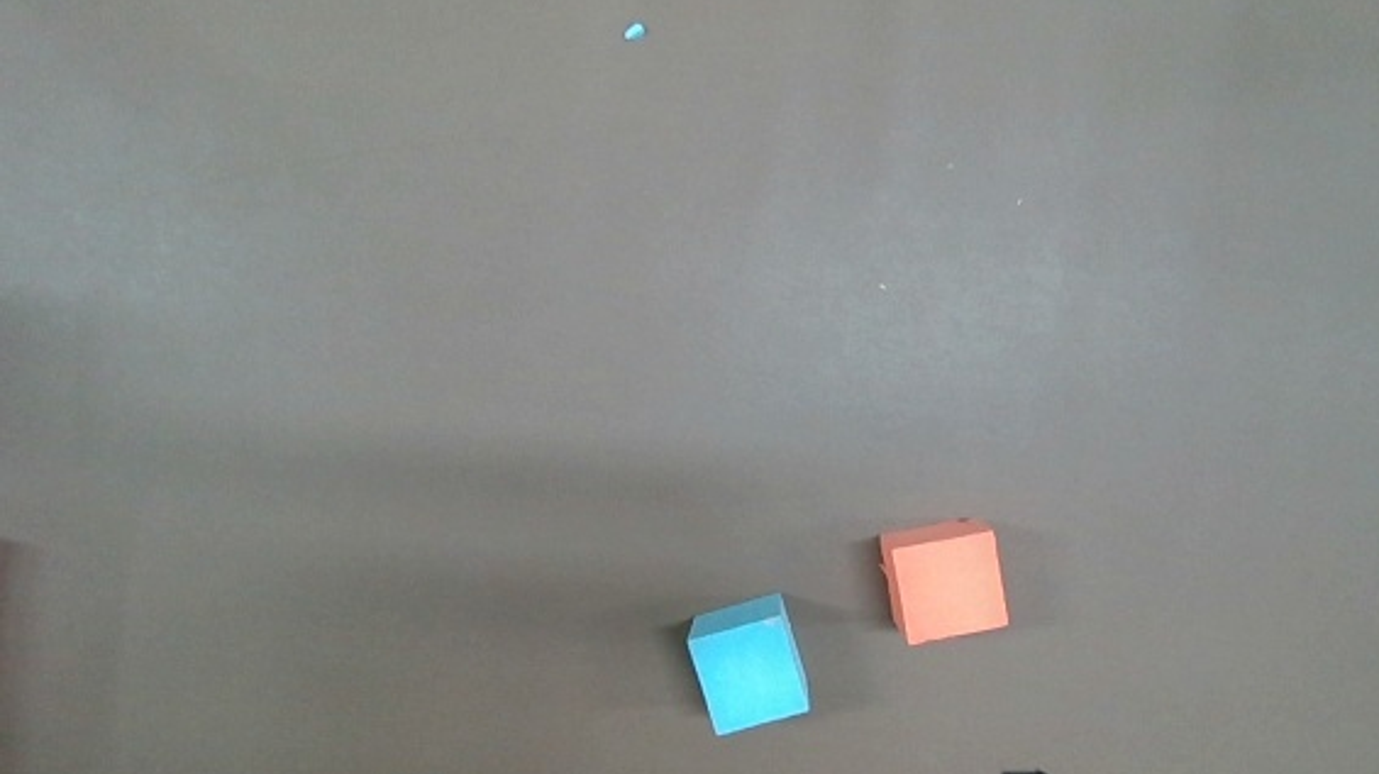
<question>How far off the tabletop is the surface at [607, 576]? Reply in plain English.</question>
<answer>It's 0.000 metres up.</answer>
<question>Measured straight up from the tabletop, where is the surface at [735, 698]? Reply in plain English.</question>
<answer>It's 0.055 metres up.</answer>
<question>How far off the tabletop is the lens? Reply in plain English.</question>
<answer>The camera is at 0.606 metres.</answer>
